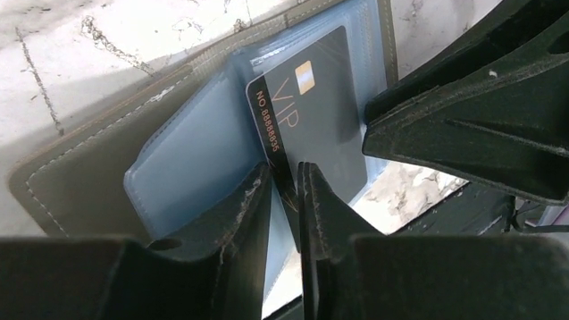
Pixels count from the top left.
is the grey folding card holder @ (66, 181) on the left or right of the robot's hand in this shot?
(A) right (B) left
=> B
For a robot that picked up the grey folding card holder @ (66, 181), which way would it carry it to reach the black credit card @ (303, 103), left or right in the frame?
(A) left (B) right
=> B
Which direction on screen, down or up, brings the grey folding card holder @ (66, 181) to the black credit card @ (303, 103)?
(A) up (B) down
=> A
